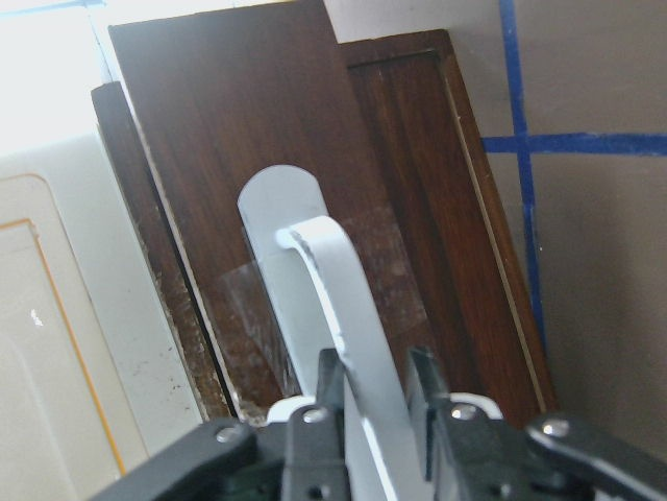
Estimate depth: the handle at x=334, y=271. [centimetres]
about 13.7 cm
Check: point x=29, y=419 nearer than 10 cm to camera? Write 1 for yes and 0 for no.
0
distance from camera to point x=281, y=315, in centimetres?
about 16.9 cm
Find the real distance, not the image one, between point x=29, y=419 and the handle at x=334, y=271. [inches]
about 6.8 in
